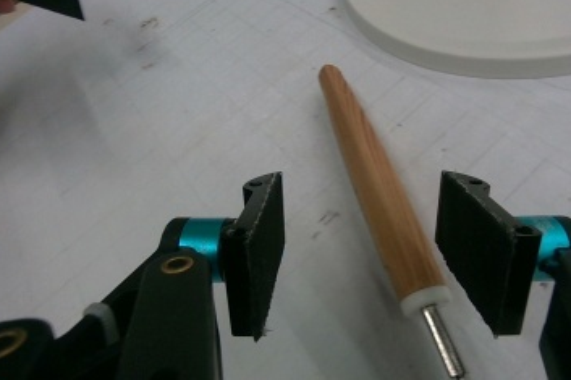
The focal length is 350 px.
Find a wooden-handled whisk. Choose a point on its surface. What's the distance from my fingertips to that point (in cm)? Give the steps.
Where the fingertips would meet: pixel (353, 205), depth ≈ 11.2 cm
Wooden-handled whisk: pixel (379, 193), depth ≈ 12.7 cm
Forward = object depth - fingertip depth = 12.7 - 11.2 = 1.5 cm
Right of the fingertips ≈ 1.0 cm
Down from the fingertips ≈ -0.4 cm
Distance = √(forward² + right² + down²) = √(1.5² + 1.0² + (-0.4)²) = 1.8 cm
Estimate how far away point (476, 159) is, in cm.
14.8
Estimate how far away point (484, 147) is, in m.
0.150
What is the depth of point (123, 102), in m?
0.238
